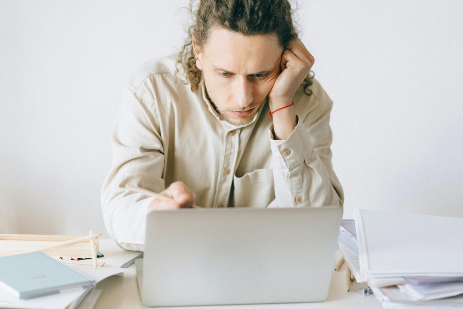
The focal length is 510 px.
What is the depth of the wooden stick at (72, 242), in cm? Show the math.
Edges: (34, 250), (96, 253)
True span parallel to the image plane ≈ 12.5 cm
Span in the image = sqrt((96 - 34)^2 + (253 - 250)^2) = 62 px
Depth = focal length * true span / span in the image = 510 * 12.5 / 62 = 102.8 cm
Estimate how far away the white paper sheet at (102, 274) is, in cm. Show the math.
Edges: (69, 266), (128, 269)
True span parallel to the image plane ≈ 10.4 cm
Span in the image = sqrt((128 - 69)^2 + (269 - 266)^2) = 59 px
Depth = focal length * true span / span in the image = 510 * 10.4 / 59 = 89.9 cm
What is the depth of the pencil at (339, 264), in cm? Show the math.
Edges: (342, 256), (334, 271)
True span parallel to the image plane ≈ 3.4 cm
Span in the image = sqrt((342 - 334)^2 + (271 - 256)^2) = 17 px
Depth = focal length * true span / span in the image = 510 * 3.4 / 17 = 102.0 cm
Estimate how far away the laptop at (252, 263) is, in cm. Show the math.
Edges: (142, 257), (336, 254)
True span parallel to the image plane ≈ 30.0 cm
Span in the image = sqrt((336 - 142)^2 + (257 - 254)^2) = 194 px
Depth = focal length * true span / span in the image = 510 * 30.0 / 194 = 78.9 cm
